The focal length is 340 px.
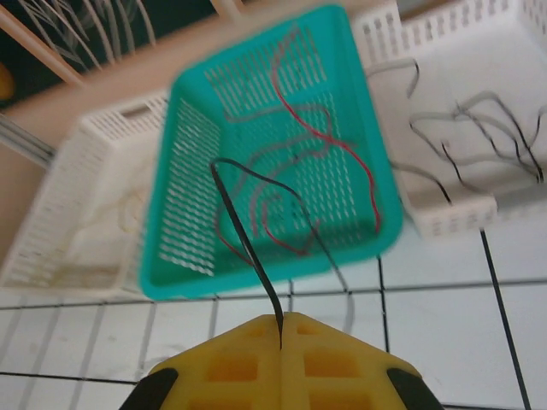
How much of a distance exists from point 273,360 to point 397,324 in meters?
0.293

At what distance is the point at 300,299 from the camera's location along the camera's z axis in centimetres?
37.3

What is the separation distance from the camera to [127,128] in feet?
2.086

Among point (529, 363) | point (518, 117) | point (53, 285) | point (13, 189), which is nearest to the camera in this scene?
point (529, 363)

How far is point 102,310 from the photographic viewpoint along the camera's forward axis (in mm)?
491

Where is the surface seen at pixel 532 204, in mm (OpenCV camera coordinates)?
(195, -3, 252)

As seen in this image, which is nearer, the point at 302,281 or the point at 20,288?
the point at 302,281

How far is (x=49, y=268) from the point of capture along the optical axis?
0.555m

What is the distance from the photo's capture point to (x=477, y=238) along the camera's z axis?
327mm

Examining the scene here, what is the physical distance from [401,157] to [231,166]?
0.793 ft

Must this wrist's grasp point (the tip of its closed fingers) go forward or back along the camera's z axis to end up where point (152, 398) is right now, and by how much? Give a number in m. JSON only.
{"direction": "back", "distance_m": 0.037}

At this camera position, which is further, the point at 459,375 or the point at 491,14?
the point at 491,14

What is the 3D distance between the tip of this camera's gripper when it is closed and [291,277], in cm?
18.7

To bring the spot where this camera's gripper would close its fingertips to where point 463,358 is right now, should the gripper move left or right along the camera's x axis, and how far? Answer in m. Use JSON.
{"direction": "right", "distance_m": 0.162}

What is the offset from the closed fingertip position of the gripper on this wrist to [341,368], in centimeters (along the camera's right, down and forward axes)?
(1.2, -0.1, -2.2)

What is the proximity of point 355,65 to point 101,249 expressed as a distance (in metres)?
0.472

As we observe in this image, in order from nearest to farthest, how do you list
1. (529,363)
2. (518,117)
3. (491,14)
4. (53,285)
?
(529,363), (518,117), (491,14), (53,285)

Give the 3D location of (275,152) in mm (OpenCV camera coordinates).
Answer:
(3, -81, 486)

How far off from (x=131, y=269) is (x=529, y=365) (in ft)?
1.330

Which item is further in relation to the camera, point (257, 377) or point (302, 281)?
point (302, 281)

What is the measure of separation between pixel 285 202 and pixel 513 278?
252mm

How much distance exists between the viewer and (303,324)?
82mm

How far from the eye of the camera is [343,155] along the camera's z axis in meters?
0.432

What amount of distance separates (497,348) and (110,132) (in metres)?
0.683

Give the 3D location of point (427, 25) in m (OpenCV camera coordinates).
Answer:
(0.197, -0.234, 0.426)

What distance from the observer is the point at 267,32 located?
0.452 meters

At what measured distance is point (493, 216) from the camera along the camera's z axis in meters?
0.286
